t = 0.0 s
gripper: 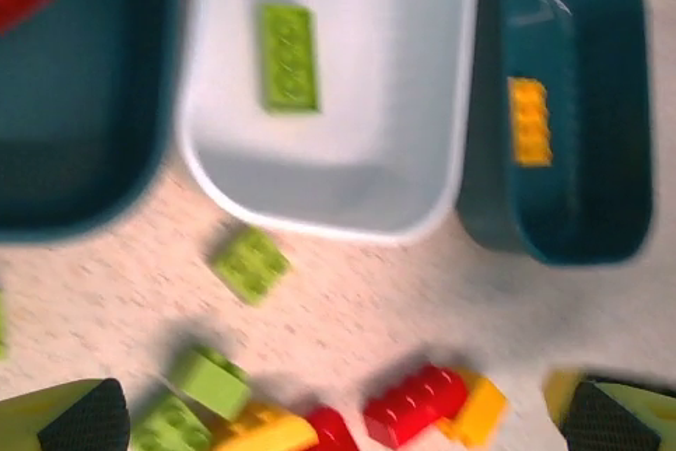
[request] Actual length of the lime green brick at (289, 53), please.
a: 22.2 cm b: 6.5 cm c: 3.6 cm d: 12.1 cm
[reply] b
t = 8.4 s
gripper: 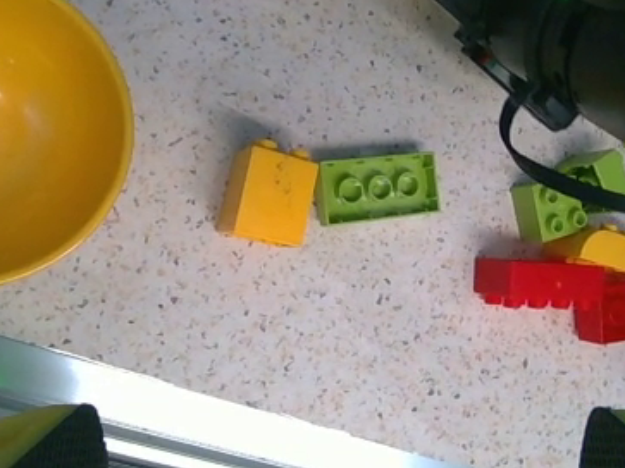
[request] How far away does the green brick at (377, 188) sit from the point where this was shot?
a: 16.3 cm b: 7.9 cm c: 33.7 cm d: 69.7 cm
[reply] c
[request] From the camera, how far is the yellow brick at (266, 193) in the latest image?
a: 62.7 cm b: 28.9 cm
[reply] b
